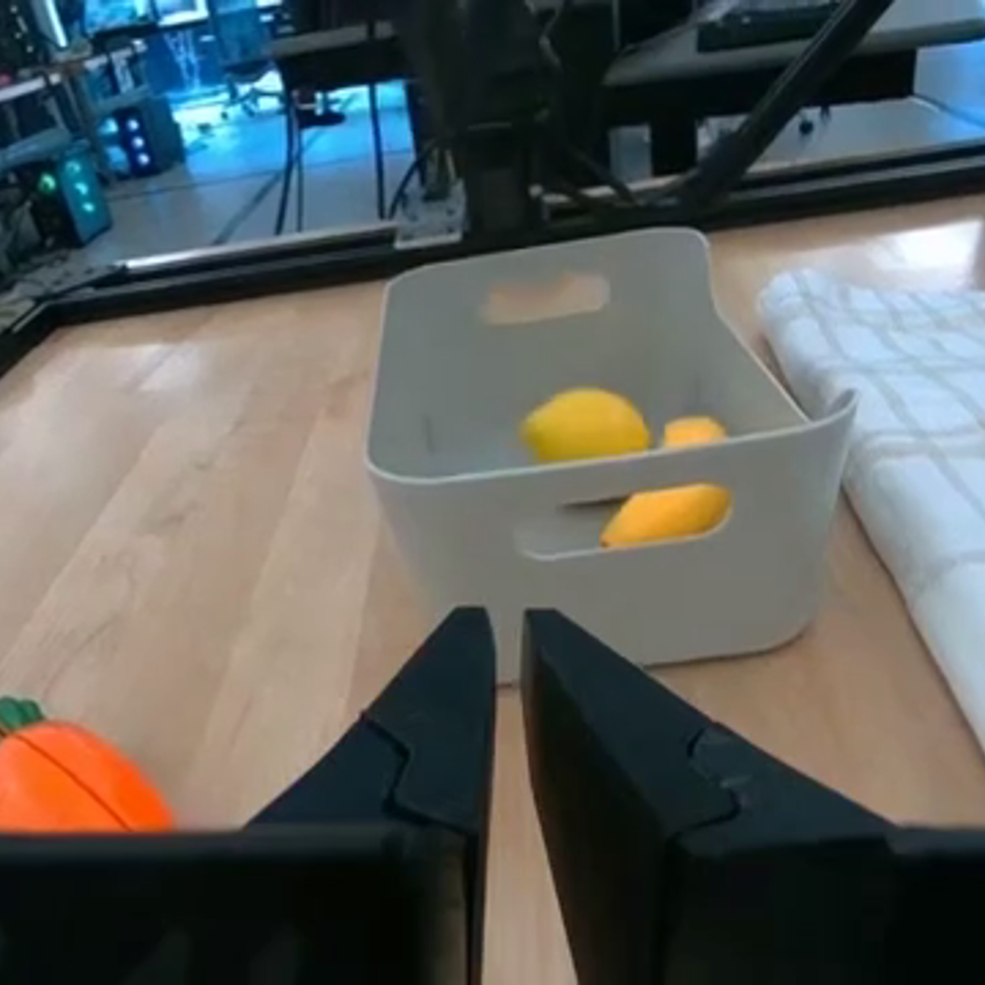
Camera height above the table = 199 mm.
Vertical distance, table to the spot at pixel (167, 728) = 0 mm.
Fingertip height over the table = 125 mm.
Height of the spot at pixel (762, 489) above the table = 68 mm.
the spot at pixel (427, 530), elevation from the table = 68 mm.
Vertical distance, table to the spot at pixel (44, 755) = 34 mm.
